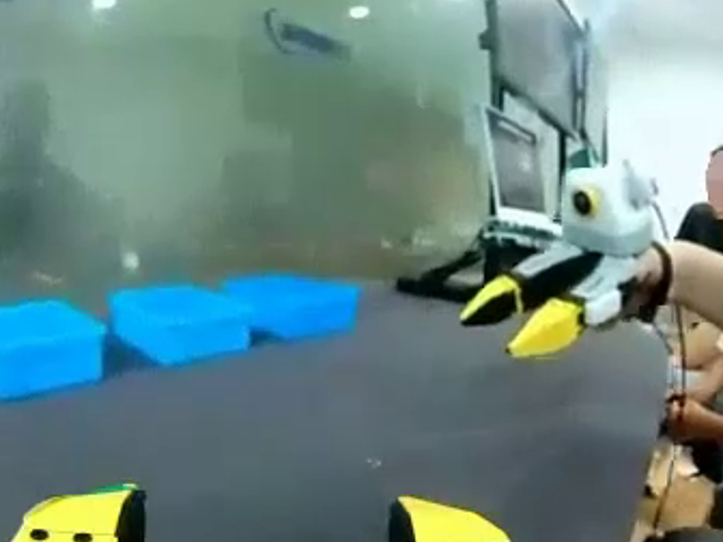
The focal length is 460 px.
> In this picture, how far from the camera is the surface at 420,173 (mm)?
About 1172 mm
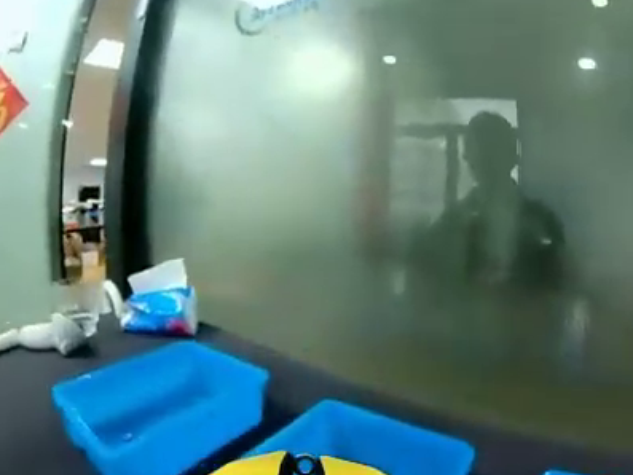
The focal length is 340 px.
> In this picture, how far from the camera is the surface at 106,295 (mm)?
About 528 mm
